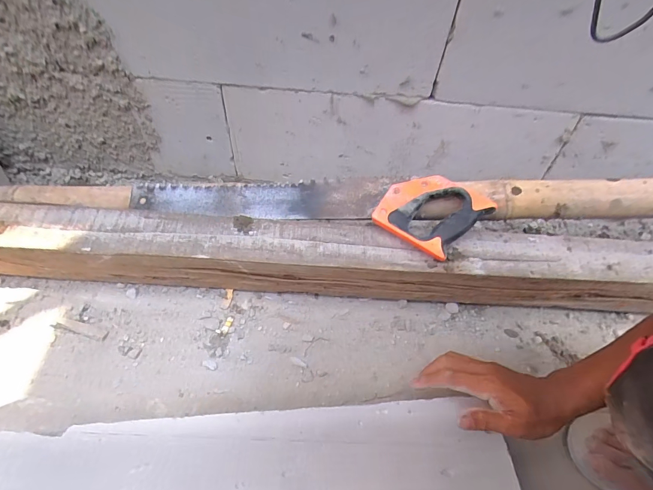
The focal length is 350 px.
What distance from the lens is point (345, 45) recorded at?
0.53 m

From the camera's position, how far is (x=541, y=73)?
553 mm

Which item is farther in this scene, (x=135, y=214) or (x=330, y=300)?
(x=330, y=300)

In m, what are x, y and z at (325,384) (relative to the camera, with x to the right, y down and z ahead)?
(-0.002, 0.208, 0.527)

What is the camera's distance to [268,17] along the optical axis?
1.876 feet

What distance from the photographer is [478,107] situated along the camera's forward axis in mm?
598

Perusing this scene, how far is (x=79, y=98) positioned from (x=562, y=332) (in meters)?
0.93

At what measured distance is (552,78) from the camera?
0.56 m

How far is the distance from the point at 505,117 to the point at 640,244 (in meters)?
0.29

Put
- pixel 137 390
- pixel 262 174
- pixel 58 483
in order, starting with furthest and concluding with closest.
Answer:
pixel 262 174 > pixel 137 390 > pixel 58 483

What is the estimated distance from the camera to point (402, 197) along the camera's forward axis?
0.54 m

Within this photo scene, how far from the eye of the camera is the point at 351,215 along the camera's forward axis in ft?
1.80

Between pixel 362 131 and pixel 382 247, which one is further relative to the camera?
pixel 362 131

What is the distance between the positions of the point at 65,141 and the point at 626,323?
109.5 centimetres

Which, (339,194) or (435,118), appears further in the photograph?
(435,118)

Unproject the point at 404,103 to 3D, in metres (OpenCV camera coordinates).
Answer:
(0.133, -0.240, 0.601)

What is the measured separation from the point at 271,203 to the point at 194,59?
40.3cm

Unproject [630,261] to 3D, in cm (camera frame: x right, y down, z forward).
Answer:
(46.2, 2.5, 53.9)

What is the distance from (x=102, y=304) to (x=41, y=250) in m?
0.12

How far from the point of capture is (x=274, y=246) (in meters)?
0.52

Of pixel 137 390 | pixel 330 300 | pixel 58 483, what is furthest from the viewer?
pixel 330 300

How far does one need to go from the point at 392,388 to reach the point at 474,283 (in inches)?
7.95

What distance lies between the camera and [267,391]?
0.51 meters
